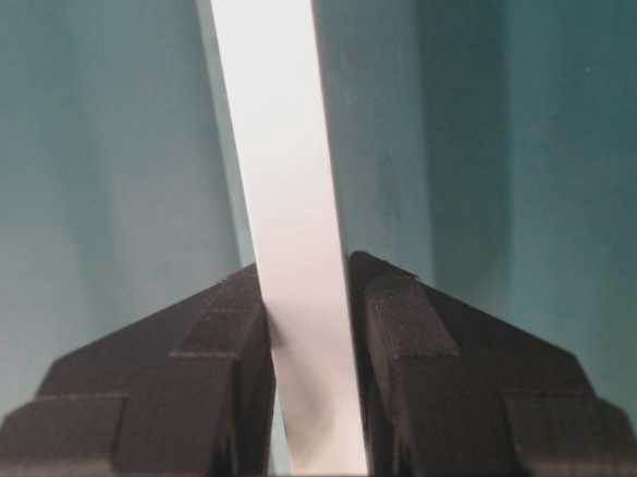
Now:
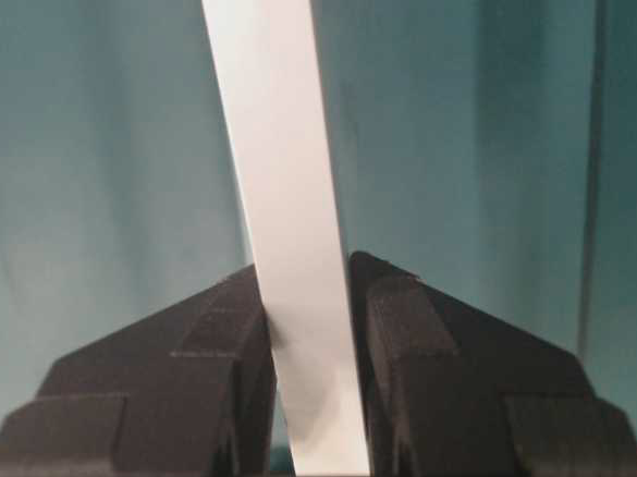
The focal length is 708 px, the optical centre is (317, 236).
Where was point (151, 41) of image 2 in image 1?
[138, 108]
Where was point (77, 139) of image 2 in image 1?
[47, 228]
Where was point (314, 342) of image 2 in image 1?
moved
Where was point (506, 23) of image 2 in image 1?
[599, 83]
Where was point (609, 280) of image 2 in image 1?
out of view
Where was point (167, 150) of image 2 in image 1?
[159, 241]
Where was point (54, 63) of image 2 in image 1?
[15, 136]
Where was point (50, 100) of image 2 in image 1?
[11, 181]
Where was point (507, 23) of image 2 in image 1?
[600, 83]
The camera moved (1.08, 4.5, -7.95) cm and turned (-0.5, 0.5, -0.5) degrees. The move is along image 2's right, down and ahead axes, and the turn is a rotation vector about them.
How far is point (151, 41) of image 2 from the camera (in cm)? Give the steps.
Match in image 1: (138, 108)
Lens distortion: small
Corrected for the turn = (138, 108) rotated by (0.5, -0.5, 0.5) degrees = (132, 100)
Parallax in y = 100 - 41 = 59 px
Pixels from centre = 100 - 236 = -136 px
Depth = (focal length · move down - pixels from centre · move ahead) / parallax = (708 · 4.5 - (-136) · (-7.95)) / 59 = (3186 - 1081.2) / 59 = 2104.8 / 59 = 35.7 cm
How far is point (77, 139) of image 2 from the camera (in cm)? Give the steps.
Match in image 1: (47, 228)
Lens distortion: small
Corrected for the turn = (47, 228) rotated by (0.5, -0.5, 0.5) degrees = (40, 219)
Parallax in y = 219 - 139 = 80 px
Pixels from centre = 219 - 236 = -17 px
Depth = (focal length · move down - pixels from centre · move ahead) / parallax = (708 · 4.5 - (-17) · (-7.95)) / 80 = (3186 - 135.15) / 80 = 3050.85 / 80 = 38.1 cm
